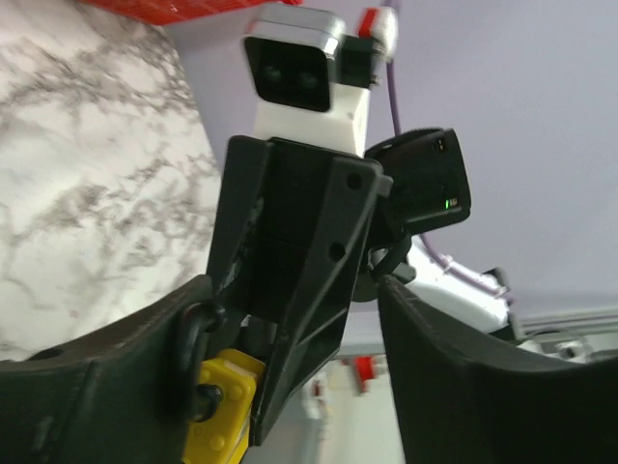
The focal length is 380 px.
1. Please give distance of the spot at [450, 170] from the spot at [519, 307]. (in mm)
677 mm.
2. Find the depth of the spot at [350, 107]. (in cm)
18.6 cm.
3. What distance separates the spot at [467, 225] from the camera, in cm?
73.5 cm.
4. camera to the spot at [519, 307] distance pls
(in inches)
31.0 in.
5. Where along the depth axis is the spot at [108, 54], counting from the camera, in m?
0.492 m.
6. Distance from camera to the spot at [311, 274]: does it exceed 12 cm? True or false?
True.
